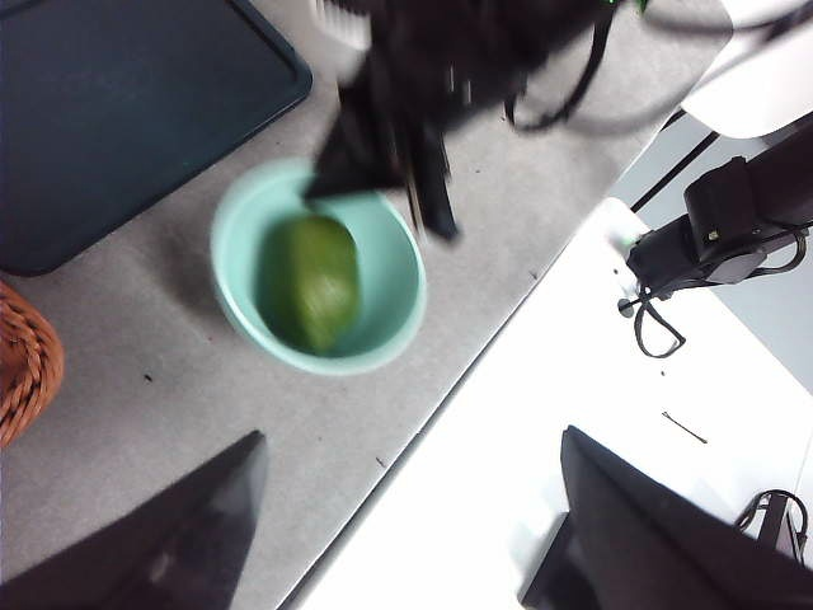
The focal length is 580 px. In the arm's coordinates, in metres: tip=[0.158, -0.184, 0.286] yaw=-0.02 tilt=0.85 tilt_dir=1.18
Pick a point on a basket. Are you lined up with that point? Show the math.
Basket: at (32, 356)
Where the gripper would land if it went straight down: (250, 522)
Offset right in the picture ≈ -0.117 m
Offset up in the picture ≈ 0.069 m
Picture right, in the arm's axes = (cos(yaw), sin(yaw)) = (cos(-0.02), sin(-0.02)) = (1.000, -0.020)
Picture up, in the arm's axes = (-sin(yaw), cos(yaw)) = (0.020, 1.000)
Move = offset right * picture right + offset up * picture up = -0.117 * (1.000, -0.020) + 0.069 * (0.020, 1.000) = (-0.116, 0.071) m
Target = tip + move = (0.158, -0.184) + (-0.116, 0.071) = (0.042, -0.113) m
Distance to move = sqrt((-0.116)^2 + 0.071^2) = 0.136 m
Lined up (within 0.02 m)? 0.136 >= 0.02, so no
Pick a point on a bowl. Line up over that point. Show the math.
Bowl: at (263, 200)
Where the gripper would land if it went straight down: (250, 522)
Offset right in the picture ≈ -0.022 m (as if seen from straight overhead; perspective puts the point's pixel right of the landing spot)
Offset up in the picture ≈ 0.177 m
Picture right, in the arm's axes = (cos(yaw), sin(yaw)) = (cos(-0.02), sin(-0.02)) = (1.000, -0.020)
Picture up, in the arm's axes = (-sin(yaw), cos(yaw)) = (0.020, 1.000)
Move = offset right * picture right + offset up * picture up = -0.022 * (1.000, -0.020) + 0.177 * (0.020, 1.000) = (-0.018, 0.177) m
Target = tip + move = (0.158, -0.184) + (-0.018, 0.177) = (0.140, -0.007) m
Distance to move = sqrt((-0.018)^2 + 0.177^2) = 0.178 m
Lined up before moving (within 0.02 m)? 0.178 >= 0.02, so no
